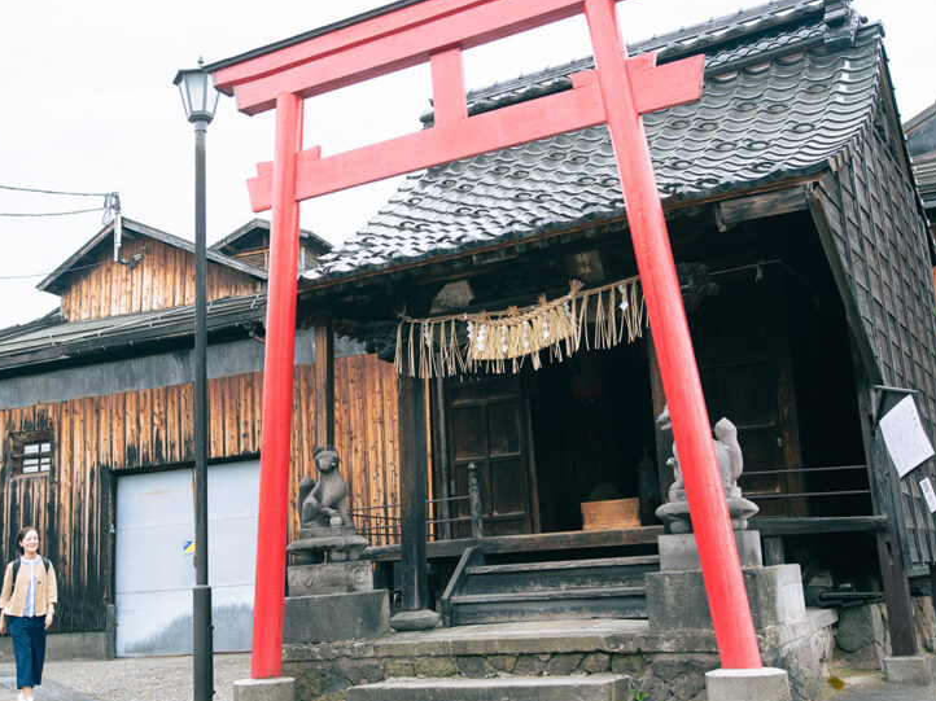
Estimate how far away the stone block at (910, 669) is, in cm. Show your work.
Edges: (884, 669), (931, 669)
Actual size ≈ 37.1 cm
Size in pixels = 931 − 884 = 47 px
Focal length ≈ 1030 px
Depth = focal length × actual size / size in pixels = 1030 × 37.1 / 47 = 813.0 cm
